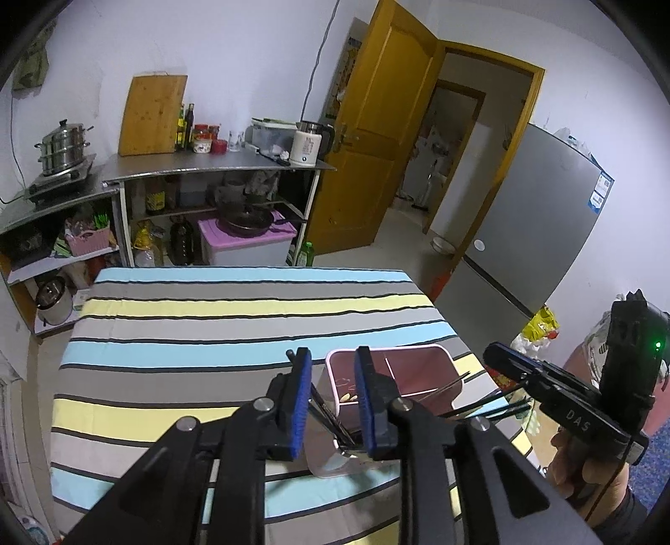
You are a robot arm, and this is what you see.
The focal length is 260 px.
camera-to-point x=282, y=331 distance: 0.402 meters
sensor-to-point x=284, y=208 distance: 1.595 meters
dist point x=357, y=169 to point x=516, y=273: 1.176 meters
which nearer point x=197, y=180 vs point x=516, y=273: point x=516, y=273
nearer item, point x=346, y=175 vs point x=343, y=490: point x=343, y=490
